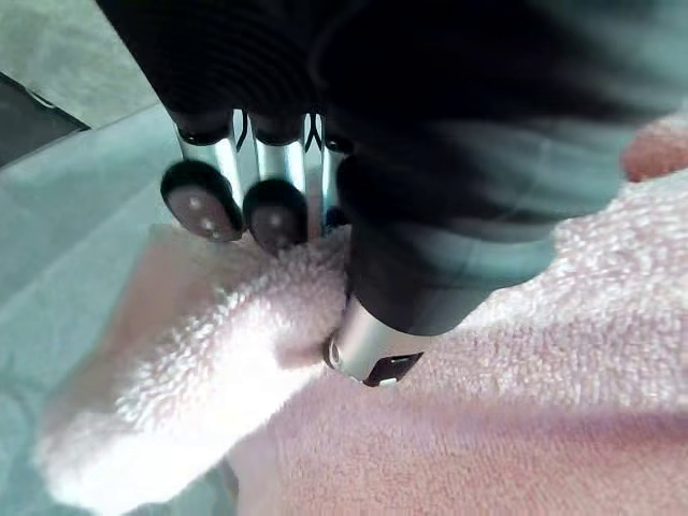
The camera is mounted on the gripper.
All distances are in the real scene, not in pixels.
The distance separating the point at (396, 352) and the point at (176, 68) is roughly 8.1 cm.
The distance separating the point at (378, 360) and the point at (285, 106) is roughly 6.8 cm.
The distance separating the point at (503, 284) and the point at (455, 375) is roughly 6.1 cm.
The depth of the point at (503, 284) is 7.1 cm.
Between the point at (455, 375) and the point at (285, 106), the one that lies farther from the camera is the point at (455, 375).
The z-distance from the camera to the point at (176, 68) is 6.7 cm.
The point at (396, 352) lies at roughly 8.3 cm from the camera.
